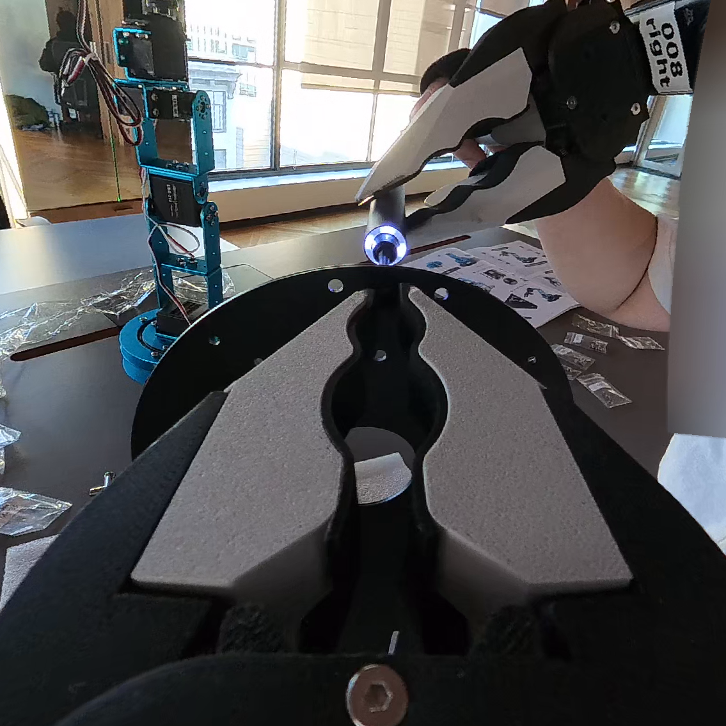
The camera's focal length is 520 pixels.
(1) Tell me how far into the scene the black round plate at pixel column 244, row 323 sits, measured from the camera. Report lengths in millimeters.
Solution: About 150 mm from the camera.
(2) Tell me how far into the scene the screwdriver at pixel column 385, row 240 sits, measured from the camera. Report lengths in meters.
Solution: About 0.188 m from the camera.
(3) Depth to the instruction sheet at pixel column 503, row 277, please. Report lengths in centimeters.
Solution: The camera is 92.5 cm from the instruction sheet at pixel column 503, row 277.
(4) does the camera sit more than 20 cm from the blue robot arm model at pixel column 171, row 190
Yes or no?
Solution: yes
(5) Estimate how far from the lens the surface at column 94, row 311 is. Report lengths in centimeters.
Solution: Depth: 67.9 cm.
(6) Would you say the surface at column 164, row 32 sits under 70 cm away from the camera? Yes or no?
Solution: yes
